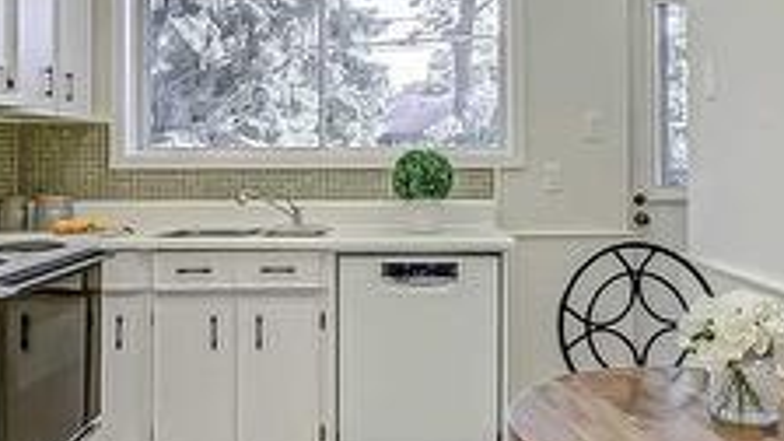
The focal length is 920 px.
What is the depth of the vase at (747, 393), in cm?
175.7
